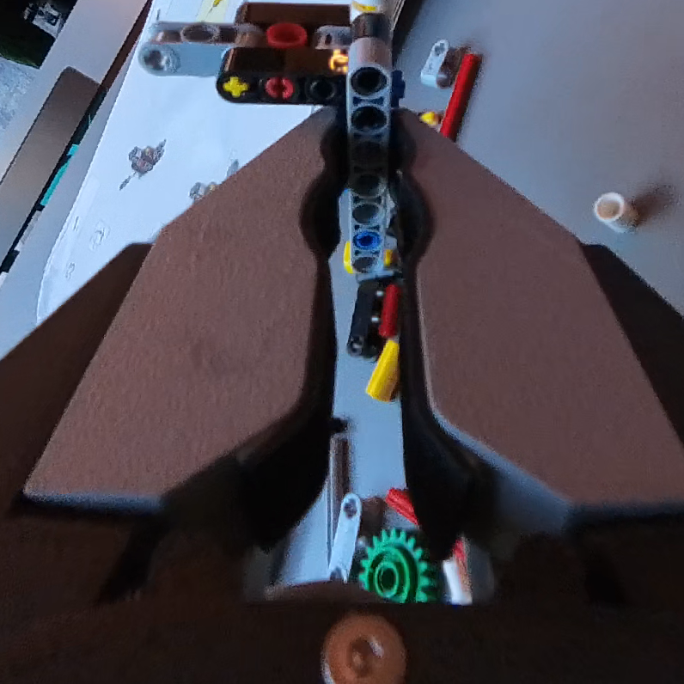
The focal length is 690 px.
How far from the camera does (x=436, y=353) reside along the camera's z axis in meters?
0.081

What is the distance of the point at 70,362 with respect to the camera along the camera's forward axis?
0.269ft

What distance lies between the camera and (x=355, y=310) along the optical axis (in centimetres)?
21.1

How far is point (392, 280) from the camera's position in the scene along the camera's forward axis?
0.204 metres
